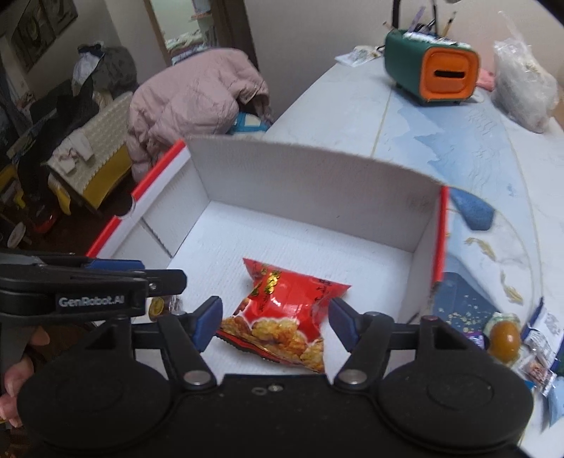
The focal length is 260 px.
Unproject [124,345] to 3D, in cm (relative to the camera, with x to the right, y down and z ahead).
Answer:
(-4.7, 3.4, 6.2)

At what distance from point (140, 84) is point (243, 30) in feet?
4.06

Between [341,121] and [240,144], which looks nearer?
[240,144]

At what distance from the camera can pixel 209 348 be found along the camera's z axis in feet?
0.78

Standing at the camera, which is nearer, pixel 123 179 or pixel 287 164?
pixel 287 164

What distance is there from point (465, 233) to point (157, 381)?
349 mm

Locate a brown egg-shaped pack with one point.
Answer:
(505, 337)

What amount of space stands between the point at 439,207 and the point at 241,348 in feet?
0.66

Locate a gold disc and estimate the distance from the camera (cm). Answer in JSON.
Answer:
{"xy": [160, 305], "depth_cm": 24.1}

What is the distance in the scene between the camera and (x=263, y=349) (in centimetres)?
20.2

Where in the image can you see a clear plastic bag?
(526, 87)

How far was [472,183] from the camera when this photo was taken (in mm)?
323

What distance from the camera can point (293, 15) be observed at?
81.0 centimetres

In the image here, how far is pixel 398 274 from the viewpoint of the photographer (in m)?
0.26

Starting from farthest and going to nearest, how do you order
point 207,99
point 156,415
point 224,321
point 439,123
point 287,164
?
point 207,99 → point 439,123 → point 287,164 → point 224,321 → point 156,415

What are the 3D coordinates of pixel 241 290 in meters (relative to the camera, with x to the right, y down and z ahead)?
(-0.044, 0.065, 0.274)

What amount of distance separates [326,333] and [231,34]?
280.8 centimetres

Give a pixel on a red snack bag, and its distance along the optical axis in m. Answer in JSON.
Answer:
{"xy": [282, 311], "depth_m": 0.193}

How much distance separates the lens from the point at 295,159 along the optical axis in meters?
0.25

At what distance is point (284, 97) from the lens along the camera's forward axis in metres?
1.18

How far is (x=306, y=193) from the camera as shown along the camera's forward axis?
0.904 ft
